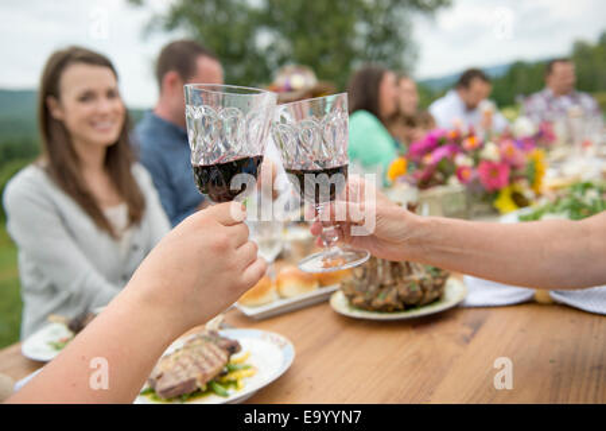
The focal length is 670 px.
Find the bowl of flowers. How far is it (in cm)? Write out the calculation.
Location: (476, 169)
Endpoints: (388, 171), (546, 167)
Size in pixels = √((546 - 388)² + (171 - 167)²) = 158 px
Real size ≈ 36.9 cm
Depth = focal length × real size / size in pixels = 670 × 36.9 / 158 = 156.5 cm
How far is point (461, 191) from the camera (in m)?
1.470
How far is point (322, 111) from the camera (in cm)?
75.5
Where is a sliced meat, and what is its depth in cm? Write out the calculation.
Location: (393, 286)
Endpoints: (341, 288), (445, 283)
Size in pixels = √((445 - 341)² + (288 - 283)²) = 104 px
Real size ≈ 15.6 cm
Depth = focal length × real size / size in pixels = 670 × 15.6 / 104 = 100.5 cm
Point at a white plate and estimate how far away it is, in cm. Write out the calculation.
Location: (260, 358)
Endpoints: (135, 403), (291, 345)
Size in pixels = √((291 - 135)² + (403 - 345)²) = 166 px
Real size ≈ 22.7 cm
Depth = focal length × real size / size in pixels = 670 × 22.7 / 166 = 91.6 cm
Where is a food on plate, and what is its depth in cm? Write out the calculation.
Location: (199, 369)
Endpoints: (142, 392), (248, 353)
Size in pixels = √((248 - 142)² + (392 - 353)²) = 113 px
Real size ≈ 14.3 cm
Depth = focal length × real size / size in pixels = 670 × 14.3 / 113 = 84.8 cm
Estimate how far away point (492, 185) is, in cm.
152.4
